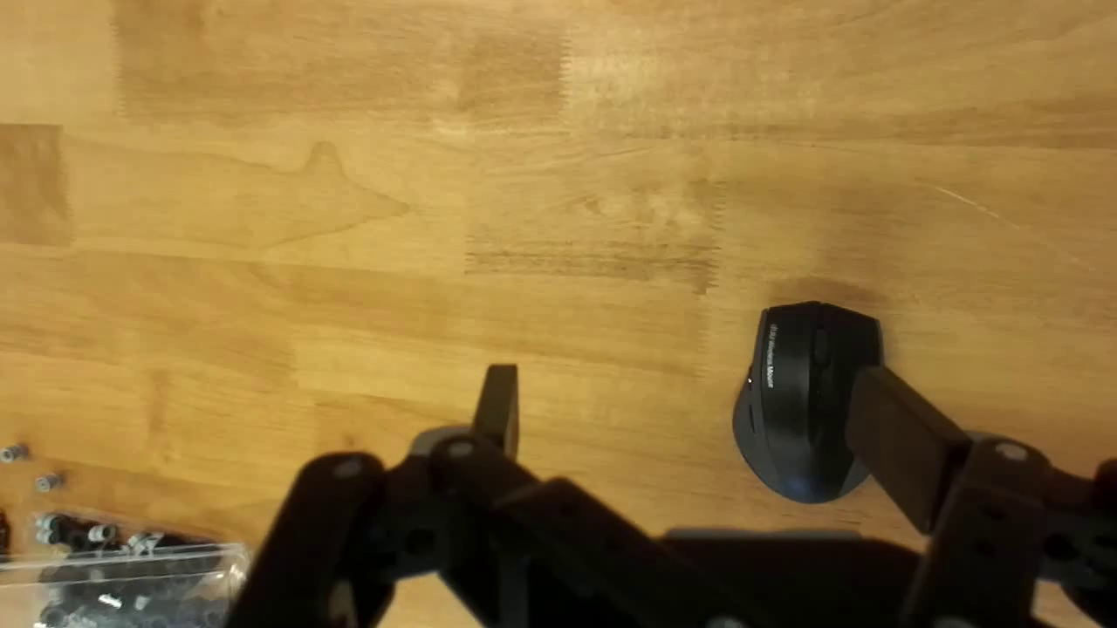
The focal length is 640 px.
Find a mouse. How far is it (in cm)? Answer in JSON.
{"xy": [820, 343], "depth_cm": 29.5}
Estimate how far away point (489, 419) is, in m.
0.130
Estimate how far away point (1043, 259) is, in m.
0.290
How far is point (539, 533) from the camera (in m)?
0.087
